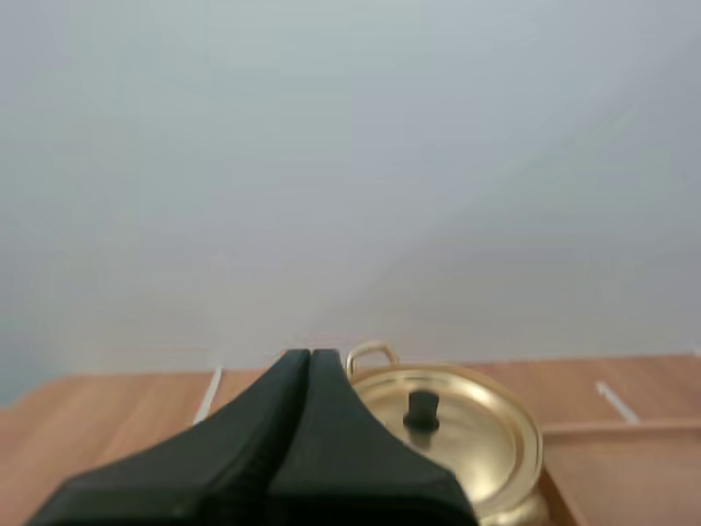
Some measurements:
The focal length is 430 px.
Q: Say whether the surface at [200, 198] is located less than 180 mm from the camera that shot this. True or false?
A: false
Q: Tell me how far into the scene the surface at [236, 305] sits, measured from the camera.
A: about 500 mm
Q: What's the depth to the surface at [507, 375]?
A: about 509 mm
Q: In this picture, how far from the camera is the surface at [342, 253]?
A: about 484 mm
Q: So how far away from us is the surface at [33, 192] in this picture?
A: about 447 mm
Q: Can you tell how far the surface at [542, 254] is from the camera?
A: about 494 mm
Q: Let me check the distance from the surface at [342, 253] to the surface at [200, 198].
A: about 164 mm
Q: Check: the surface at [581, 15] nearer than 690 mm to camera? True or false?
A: true
